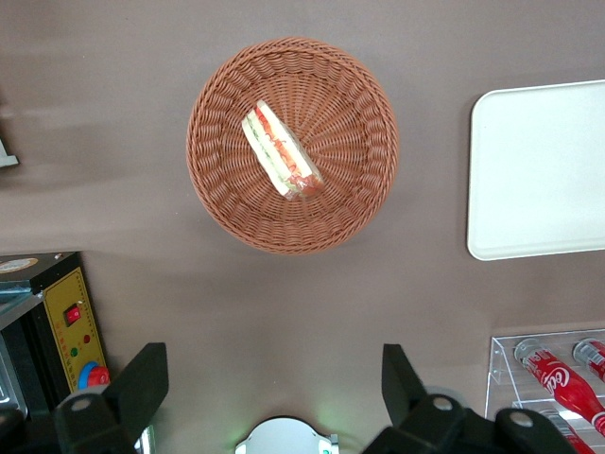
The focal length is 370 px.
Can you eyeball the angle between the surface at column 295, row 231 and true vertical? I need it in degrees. 38
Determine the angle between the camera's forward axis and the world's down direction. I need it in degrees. 16
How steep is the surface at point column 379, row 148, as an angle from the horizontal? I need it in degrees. 64
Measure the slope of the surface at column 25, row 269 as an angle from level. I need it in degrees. 90
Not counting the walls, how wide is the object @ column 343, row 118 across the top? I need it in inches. 10.7
